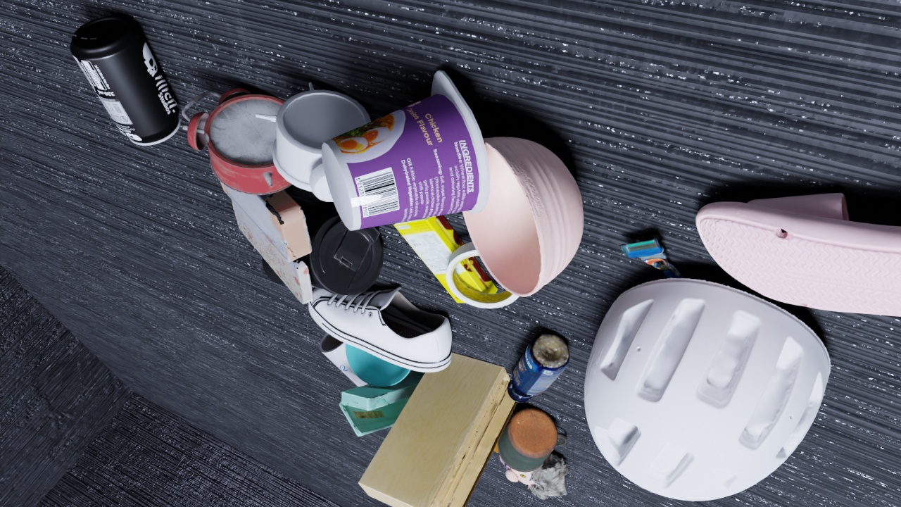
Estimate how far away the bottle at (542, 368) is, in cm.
89.1
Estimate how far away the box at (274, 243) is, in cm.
85.0
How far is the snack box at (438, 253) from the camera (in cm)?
80.8
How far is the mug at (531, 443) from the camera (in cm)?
104.9
